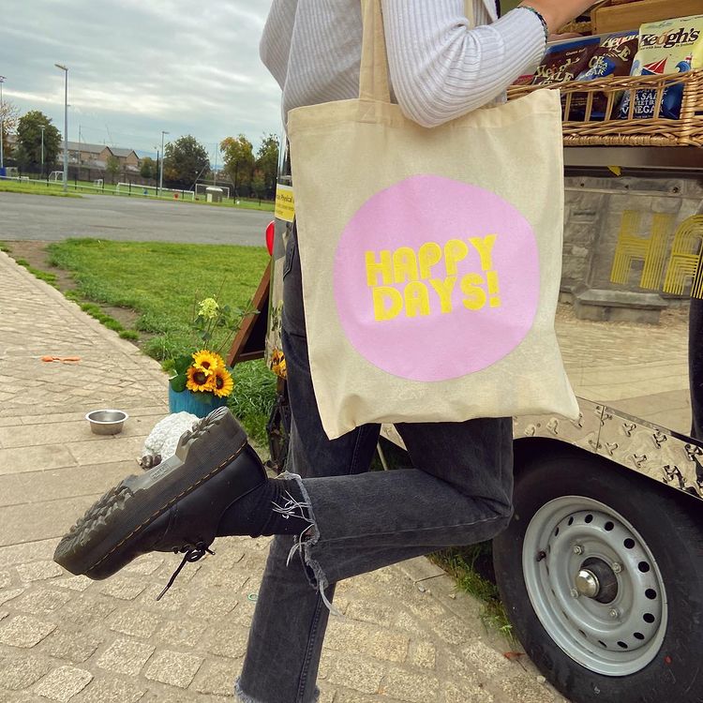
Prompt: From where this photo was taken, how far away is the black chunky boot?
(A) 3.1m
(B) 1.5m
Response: B

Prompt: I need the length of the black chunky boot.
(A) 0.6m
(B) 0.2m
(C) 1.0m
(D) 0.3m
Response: D

